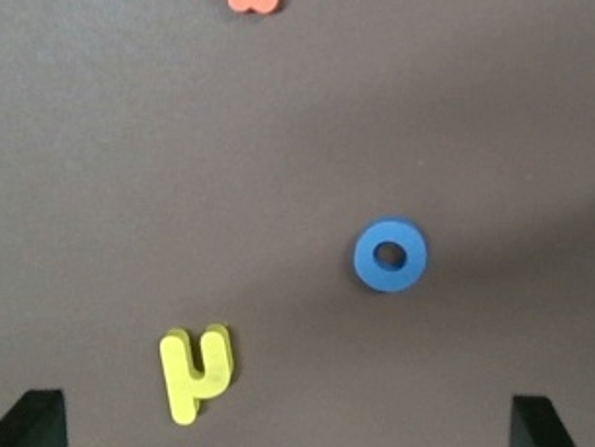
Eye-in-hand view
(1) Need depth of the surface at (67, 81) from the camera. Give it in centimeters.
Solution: Somewhere near 26.1 cm.
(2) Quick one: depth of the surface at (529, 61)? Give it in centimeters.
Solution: Looks like 24.6 cm.
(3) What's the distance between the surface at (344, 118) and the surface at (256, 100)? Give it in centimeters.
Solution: About 3.1 cm, straight-line.
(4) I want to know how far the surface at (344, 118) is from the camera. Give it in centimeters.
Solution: 25.6 cm, roughly.
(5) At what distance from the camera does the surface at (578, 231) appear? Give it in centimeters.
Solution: 25.9 cm or so.
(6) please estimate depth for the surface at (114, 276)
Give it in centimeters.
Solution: That's 27.7 cm.
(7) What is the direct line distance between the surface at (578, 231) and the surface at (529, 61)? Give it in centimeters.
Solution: About 6.2 cm apart.
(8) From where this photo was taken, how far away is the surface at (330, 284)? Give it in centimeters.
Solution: 27.1 cm from the camera.
